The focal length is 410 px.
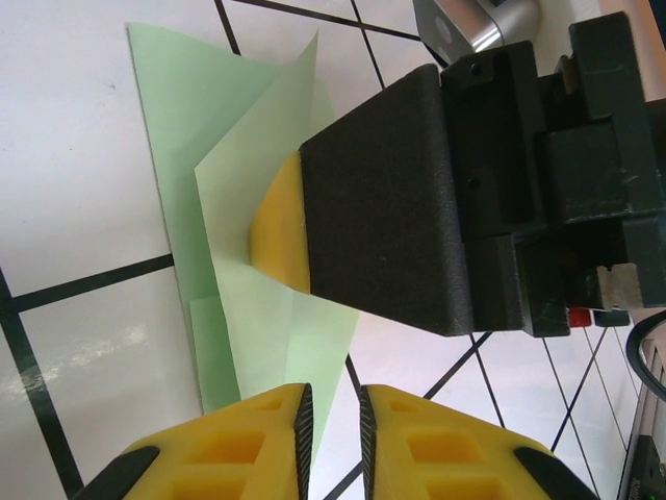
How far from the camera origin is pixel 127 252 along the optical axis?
121mm

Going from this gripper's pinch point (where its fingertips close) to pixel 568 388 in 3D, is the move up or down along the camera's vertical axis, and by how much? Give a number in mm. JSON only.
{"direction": "down", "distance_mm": 76}

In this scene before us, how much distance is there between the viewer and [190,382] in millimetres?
125

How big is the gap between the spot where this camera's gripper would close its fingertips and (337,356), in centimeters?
7.5

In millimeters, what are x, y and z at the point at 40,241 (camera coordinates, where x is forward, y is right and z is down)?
(106, -76, -3)

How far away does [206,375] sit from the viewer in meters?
0.13

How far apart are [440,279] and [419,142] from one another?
3.1 centimetres

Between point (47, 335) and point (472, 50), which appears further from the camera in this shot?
point (472, 50)

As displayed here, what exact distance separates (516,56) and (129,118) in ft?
0.37

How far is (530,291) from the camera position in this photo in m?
0.10

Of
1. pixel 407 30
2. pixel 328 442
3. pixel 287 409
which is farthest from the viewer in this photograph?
pixel 407 30

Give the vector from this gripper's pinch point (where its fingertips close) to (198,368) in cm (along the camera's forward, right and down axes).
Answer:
(3.4, -4.3, 0.2)

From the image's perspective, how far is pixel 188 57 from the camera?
15.1 cm

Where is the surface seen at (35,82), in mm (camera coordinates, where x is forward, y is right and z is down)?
(114, -83, -47)

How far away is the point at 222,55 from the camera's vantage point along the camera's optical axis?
0.16 meters

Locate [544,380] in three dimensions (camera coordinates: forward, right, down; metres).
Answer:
(0.302, 0.158, 0.095)

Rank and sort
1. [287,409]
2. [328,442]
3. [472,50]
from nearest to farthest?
[287,409], [472,50], [328,442]

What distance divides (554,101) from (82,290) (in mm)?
128

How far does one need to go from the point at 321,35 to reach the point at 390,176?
0.15 metres

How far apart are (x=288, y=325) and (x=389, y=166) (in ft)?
0.27

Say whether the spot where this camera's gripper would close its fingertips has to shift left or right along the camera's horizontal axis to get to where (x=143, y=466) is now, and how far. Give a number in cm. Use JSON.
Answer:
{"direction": "left", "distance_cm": 2.9}

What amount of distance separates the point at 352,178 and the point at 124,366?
0.265ft

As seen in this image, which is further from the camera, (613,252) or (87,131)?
(87,131)

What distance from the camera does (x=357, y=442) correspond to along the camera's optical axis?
0.16 metres

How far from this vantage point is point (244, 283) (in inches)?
5.73

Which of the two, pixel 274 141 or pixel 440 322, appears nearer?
pixel 440 322

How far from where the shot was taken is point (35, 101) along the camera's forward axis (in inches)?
4.45
